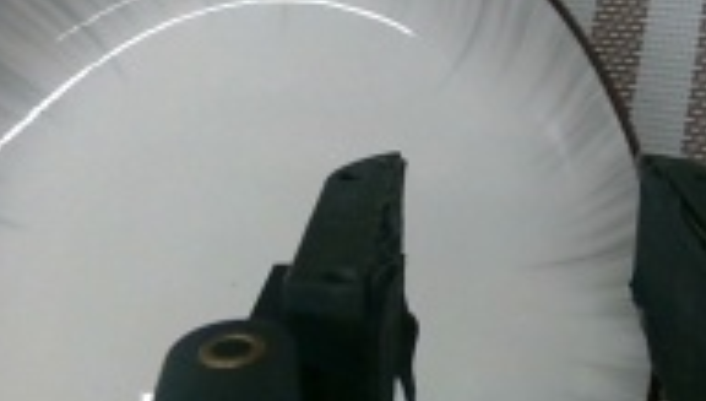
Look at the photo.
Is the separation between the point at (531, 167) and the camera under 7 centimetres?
No
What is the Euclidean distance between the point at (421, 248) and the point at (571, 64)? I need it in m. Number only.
0.05
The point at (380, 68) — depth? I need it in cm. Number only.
18
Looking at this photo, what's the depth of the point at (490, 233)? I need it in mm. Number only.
165
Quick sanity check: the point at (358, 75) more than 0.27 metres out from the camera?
No
